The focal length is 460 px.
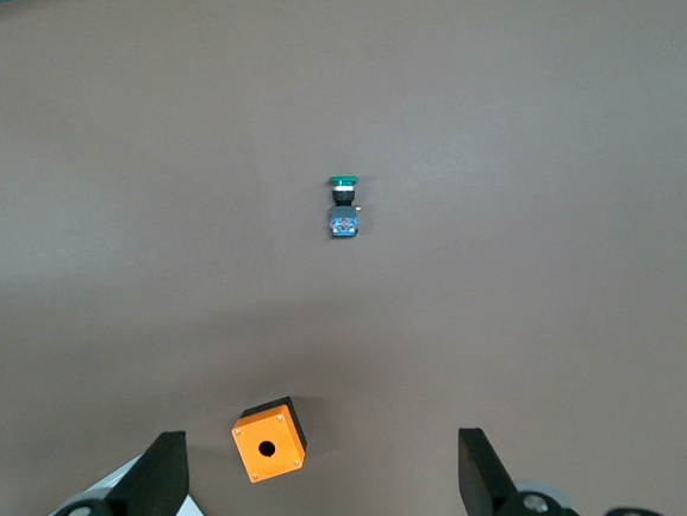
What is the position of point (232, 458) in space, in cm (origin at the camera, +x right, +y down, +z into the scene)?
(-16.1, 29.1, 66.3)

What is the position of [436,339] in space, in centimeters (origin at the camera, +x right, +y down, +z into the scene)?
(13.0, 11.3, 63.8)

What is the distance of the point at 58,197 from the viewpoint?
2.110ft

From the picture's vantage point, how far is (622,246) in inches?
24.28

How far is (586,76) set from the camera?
601 mm

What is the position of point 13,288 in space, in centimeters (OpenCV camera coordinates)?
(-46.7, 4.4, 65.6)

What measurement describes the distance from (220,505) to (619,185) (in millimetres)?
724

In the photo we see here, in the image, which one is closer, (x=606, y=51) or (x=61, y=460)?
(x=606, y=51)

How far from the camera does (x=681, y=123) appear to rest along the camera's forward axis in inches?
23.64

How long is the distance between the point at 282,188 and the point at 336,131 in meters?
0.105

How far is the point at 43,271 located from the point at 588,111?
0.779 metres

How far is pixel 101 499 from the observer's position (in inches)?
4.48

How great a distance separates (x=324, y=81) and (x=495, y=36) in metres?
0.232

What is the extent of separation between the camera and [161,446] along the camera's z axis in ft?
0.448

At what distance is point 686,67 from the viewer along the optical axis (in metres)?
0.595

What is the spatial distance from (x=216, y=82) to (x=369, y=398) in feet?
1.576

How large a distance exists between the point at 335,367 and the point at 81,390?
1.210 feet

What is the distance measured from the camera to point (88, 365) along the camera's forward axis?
66.1 centimetres

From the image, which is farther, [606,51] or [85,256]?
[85,256]

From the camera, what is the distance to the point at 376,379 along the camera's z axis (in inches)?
25.43
